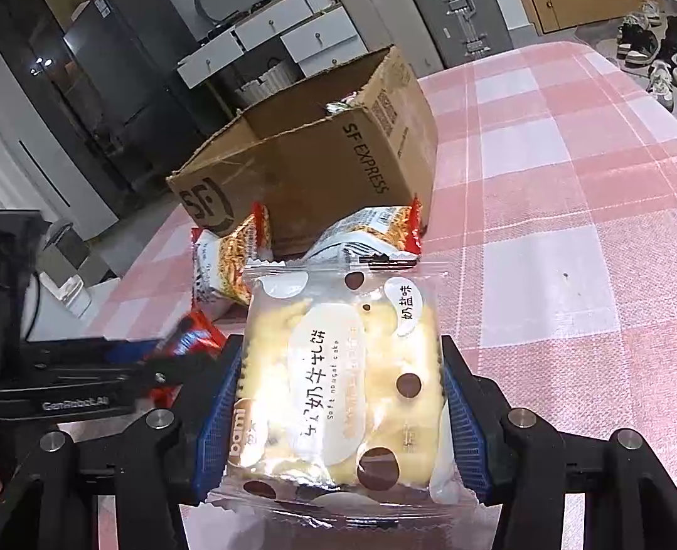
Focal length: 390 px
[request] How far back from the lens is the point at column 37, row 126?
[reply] 244.5 centimetres
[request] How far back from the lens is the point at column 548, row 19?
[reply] 181.0 centimetres
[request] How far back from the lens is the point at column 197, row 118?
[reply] 228.8 centimetres
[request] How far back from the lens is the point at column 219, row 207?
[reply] 34.4 centimetres
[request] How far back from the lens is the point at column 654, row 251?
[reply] 17.4 centimetres
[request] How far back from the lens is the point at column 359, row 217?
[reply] 25.6 centimetres
